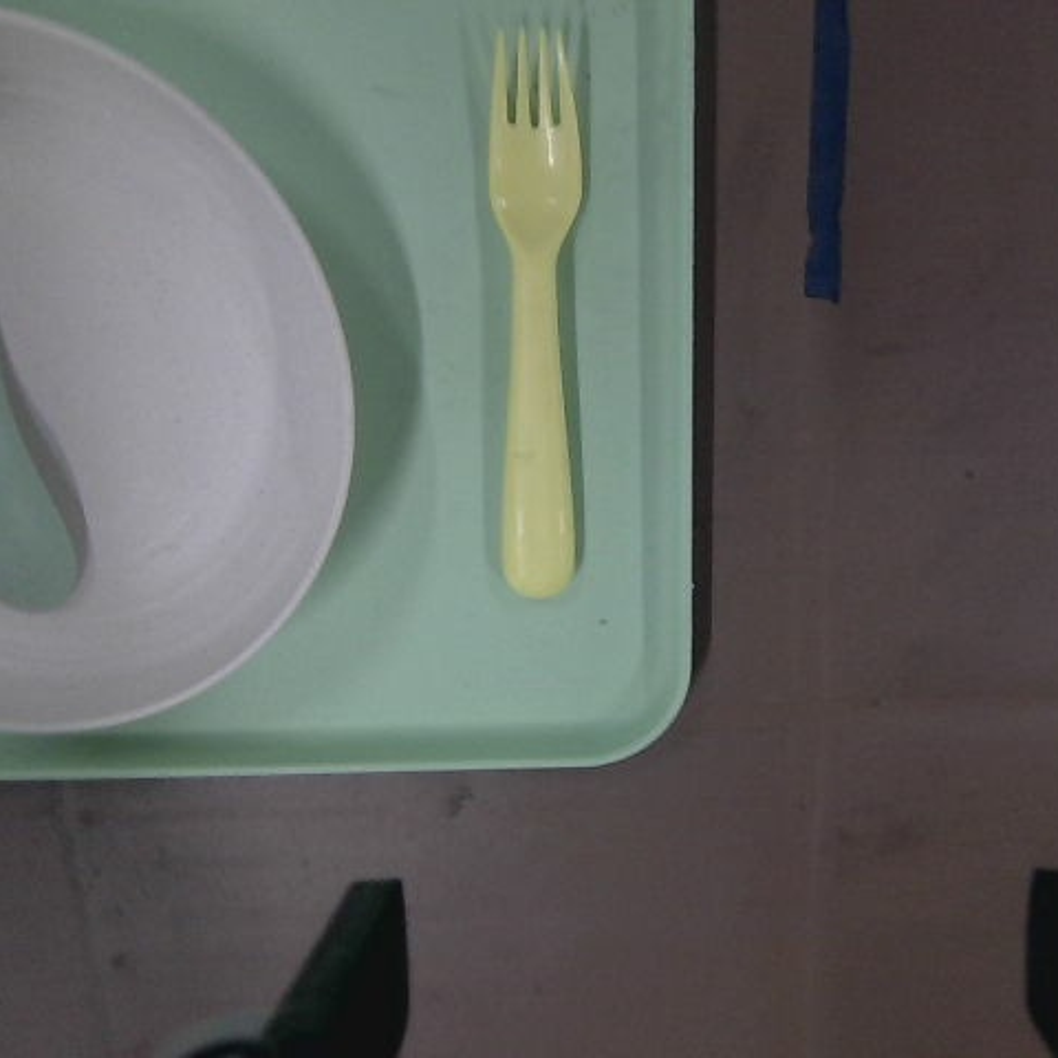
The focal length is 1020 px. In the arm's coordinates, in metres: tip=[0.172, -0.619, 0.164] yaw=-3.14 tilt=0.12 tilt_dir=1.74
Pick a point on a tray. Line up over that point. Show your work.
Tray: at (413, 662)
Going straight down, the gripper lands at: (665, 601)
Offset right in the picture ≈ -0.081 m
Offset up in the picture ≈ -0.019 m
Picture right, in the arm's axes = (cos(yaw), sin(yaw)) = (cos(-3.14), sin(-3.14)) = (-1.000, -0.002)
Picture up, in the arm's axes = (-sin(yaw), cos(yaw)) = (0.002, -1.000)
Move = offset right · picture right + offset up · picture up = -0.081 · (-1.000, -0.002) + (-0.019) · (0.002, -1.000) = (0.081, 0.019) m
New position = tip + move = (0.172, -0.619) + (0.081, 0.019) = (0.253, -0.600) m
Length of the move = √(0.081² + 0.019²) = 0.083 m
Lined up before the move (within 0.02 m)? 0.083 ≥ 0.02, so no
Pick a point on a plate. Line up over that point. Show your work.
Plate: at (173, 329)
Going straight down, the gripper lands at: (665, 601)
Offset right in the picture ≈ -0.139 m
Offset up in the picture ≈ 0.087 m
Picture right, in the arm's axes = (cos(yaw), sin(yaw)) = (cos(-3.14), sin(-3.14)) = (-1.000, -0.002)
Picture up, in the arm's axes = (-sin(yaw), cos(yaw)) = (0.002, -1.000)
Move = offset right · picture right + offset up · picture up = -0.139 · (-1.000, -0.002) + 0.087 · (0.002, -1.000) = (0.139, -0.087) m
New position = tip + move = (0.172, -0.619) + (0.139, -0.087) = (0.311, -0.706) m
Length of the move = √(0.139² + (-0.087)²) = 0.164 m
Lined up before the move (within 0.02 m)? 0.164 ≥ 0.02, so no
